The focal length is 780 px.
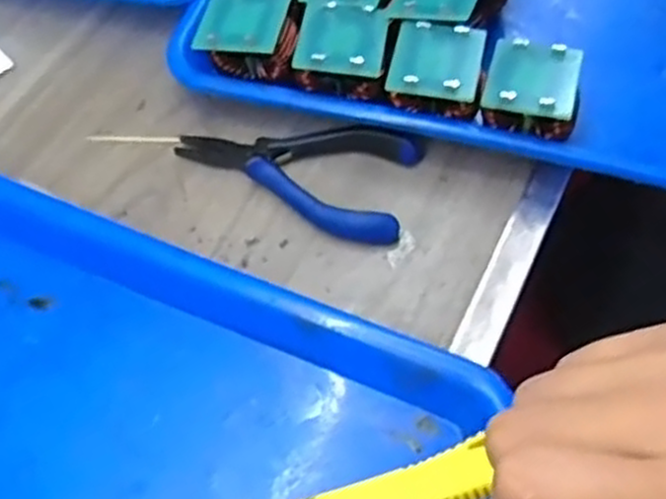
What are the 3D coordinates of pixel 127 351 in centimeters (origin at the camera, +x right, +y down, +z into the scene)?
(-9.4, 4.6, 37.8)

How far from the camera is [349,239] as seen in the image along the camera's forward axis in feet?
1.305

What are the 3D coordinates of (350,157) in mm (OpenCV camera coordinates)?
(10, -51, 426)

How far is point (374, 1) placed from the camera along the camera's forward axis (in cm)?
40.9

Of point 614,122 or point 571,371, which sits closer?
point 571,371

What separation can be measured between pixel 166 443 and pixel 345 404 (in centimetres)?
8.0

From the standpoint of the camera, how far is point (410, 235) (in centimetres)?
40.0

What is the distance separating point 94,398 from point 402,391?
139 mm

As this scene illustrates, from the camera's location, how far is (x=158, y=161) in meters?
0.430

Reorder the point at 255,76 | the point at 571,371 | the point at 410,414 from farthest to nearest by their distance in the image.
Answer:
the point at 255,76 → the point at 410,414 → the point at 571,371

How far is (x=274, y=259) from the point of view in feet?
1.311

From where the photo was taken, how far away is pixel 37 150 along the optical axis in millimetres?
436

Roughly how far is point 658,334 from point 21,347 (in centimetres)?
29.8

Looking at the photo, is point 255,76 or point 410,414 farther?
point 255,76

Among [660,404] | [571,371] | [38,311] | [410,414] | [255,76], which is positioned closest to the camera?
[660,404]

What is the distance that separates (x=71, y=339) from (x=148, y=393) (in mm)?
46

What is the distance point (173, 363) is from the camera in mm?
374

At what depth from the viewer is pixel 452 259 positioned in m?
0.393

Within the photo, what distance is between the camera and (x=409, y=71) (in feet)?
1.275

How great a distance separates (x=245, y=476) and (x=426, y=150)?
0.189 meters

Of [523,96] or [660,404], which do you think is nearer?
[660,404]

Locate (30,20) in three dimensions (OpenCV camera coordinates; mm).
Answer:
(-190, -145, 499)

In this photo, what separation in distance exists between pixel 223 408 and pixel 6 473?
0.312ft
